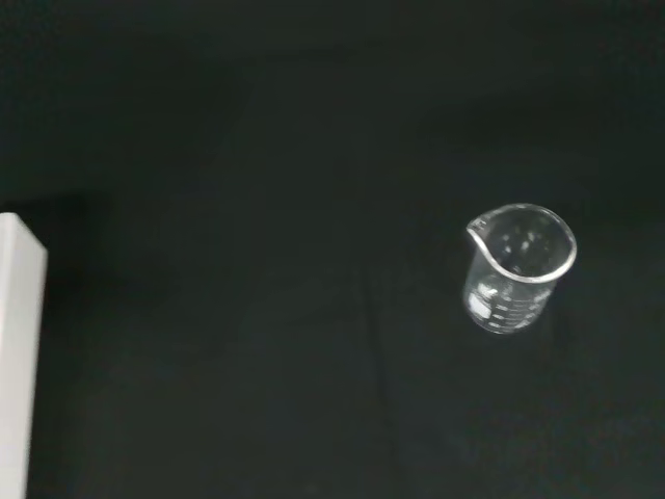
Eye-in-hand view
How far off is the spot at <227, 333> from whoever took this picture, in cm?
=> 42.3
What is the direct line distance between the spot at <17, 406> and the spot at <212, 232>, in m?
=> 0.169
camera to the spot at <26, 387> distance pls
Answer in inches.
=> 15.2
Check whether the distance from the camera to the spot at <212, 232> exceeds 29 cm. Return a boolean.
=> true
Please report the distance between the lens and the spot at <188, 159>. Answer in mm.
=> 502
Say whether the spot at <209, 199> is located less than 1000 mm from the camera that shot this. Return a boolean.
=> true
